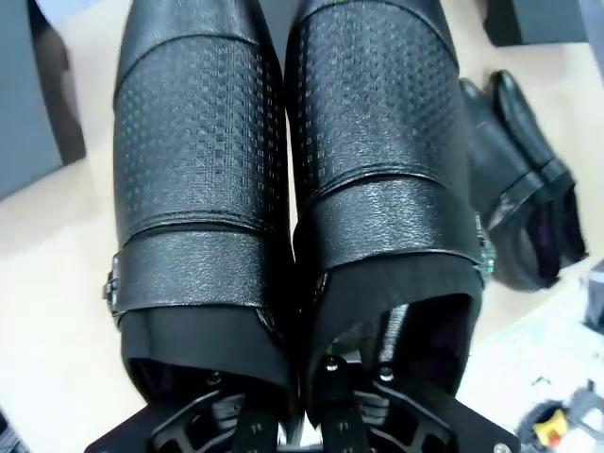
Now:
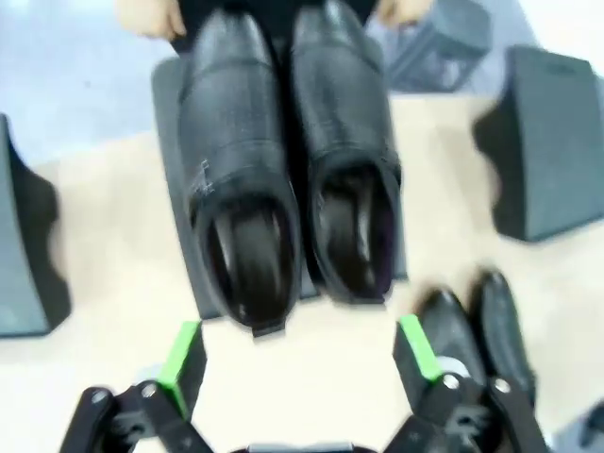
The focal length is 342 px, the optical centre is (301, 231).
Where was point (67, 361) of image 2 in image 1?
[81, 217]
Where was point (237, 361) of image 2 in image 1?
hidden
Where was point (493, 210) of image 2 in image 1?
[485, 28]
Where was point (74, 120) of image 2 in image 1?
hidden
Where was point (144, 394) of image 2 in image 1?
on the gripper
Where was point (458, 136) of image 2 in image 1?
out of view
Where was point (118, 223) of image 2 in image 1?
hidden
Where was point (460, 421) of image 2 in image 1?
on the gripper
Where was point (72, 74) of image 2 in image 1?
hidden
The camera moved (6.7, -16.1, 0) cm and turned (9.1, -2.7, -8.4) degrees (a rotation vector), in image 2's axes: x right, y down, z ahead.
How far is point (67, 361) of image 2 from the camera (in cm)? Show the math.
Match in image 1: (81, 217)
Lens distortion: too large to triangulate
Depth ≈ 33.7 cm
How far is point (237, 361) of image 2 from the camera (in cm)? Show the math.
Match in image 1: hidden, so can't triangulate
Depth ≈ 36.6 cm
